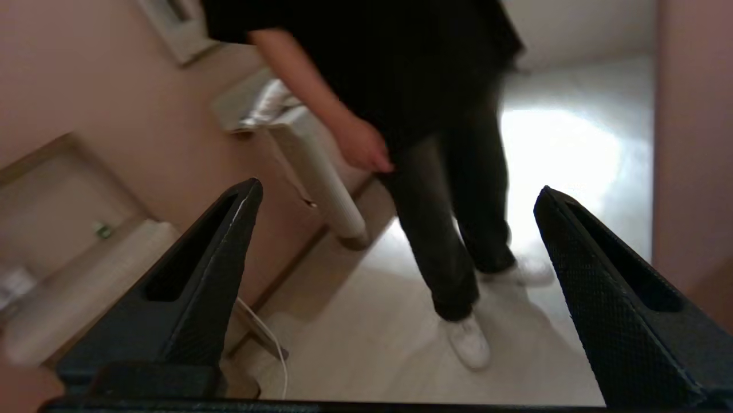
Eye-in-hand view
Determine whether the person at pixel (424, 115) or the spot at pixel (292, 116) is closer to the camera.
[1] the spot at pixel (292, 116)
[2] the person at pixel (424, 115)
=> [2] the person at pixel (424, 115)
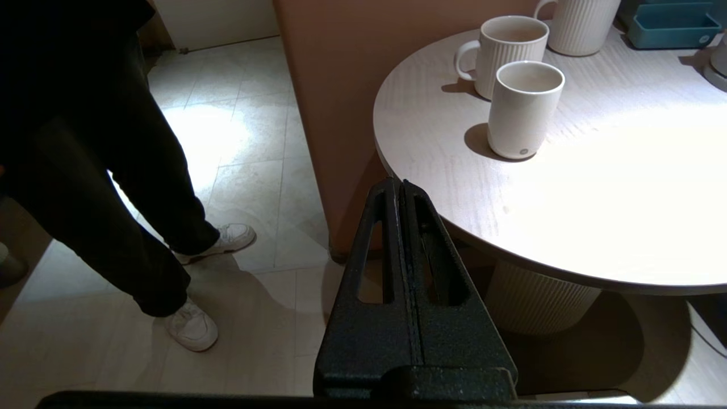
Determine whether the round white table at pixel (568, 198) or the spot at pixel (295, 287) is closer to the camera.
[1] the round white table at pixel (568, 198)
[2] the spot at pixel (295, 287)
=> [1] the round white table at pixel (568, 198)
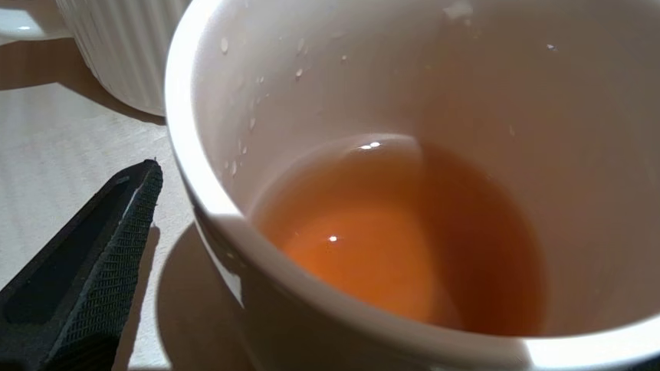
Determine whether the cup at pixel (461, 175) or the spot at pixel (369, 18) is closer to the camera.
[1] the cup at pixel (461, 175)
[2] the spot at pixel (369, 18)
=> [2] the spot at pixel (369, 18)
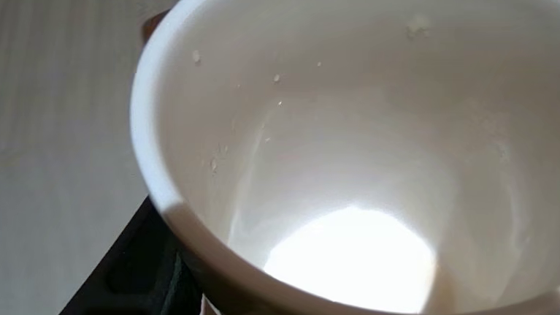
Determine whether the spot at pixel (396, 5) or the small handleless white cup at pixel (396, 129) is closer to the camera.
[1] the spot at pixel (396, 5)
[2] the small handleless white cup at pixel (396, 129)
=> [1] the spot at pixel (396, 5)
